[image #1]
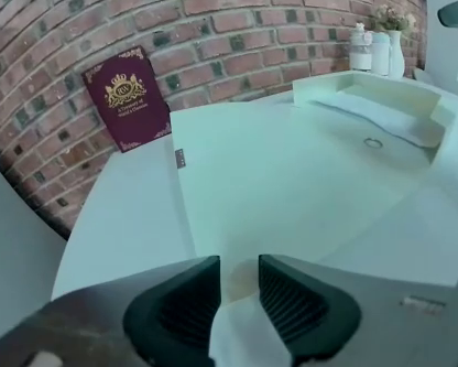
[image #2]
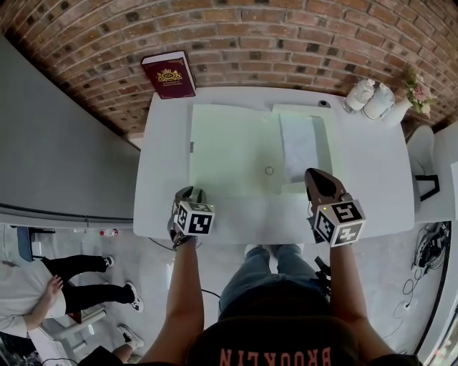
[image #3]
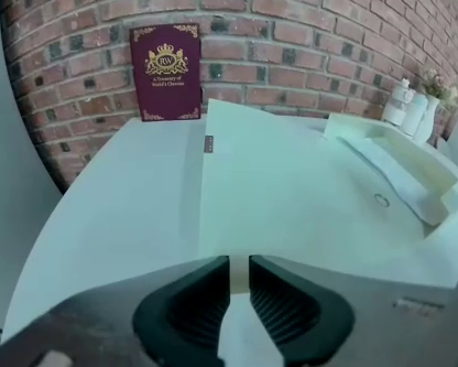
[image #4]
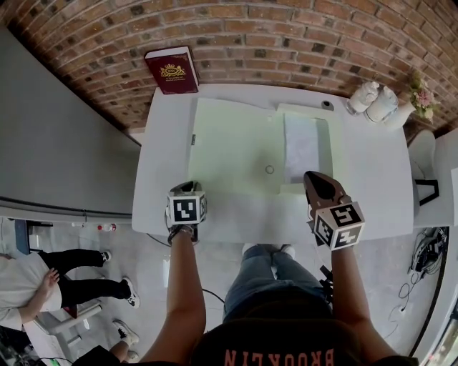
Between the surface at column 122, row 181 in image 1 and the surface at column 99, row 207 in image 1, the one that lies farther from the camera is the surface at column 122, row 181 in image 1.
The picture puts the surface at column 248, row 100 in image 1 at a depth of 46.2 cm.
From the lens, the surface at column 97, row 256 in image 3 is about 14.7 cm away.
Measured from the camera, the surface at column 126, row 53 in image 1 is 26.1 cm away.
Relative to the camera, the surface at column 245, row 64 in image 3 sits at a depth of 36.0 cm.
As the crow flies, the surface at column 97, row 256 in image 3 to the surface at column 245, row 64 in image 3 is 47.2 cm.
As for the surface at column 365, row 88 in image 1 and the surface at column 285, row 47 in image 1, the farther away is the surface at column 285, row 47 in image 1.
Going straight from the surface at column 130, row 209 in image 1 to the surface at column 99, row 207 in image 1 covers 7.7 cm.
